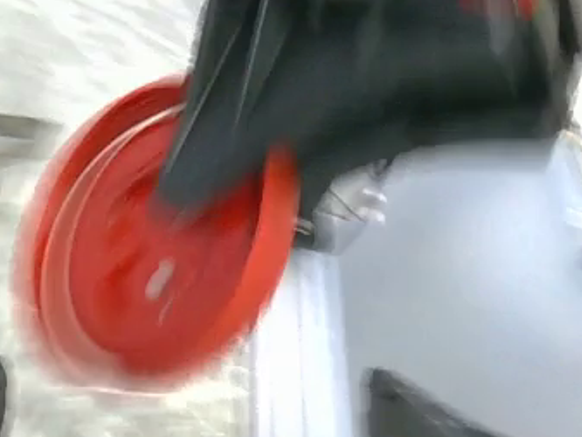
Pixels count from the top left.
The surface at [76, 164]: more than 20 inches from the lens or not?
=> no
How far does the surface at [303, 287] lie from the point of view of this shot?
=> About 61.0 centimetres.
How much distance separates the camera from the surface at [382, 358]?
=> Close to 61.5 centimetres.
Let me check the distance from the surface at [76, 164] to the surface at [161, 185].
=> Close to 3.7 centimetres.
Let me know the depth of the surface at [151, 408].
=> Around 46.3 centimetres.
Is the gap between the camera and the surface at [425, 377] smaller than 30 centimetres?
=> no
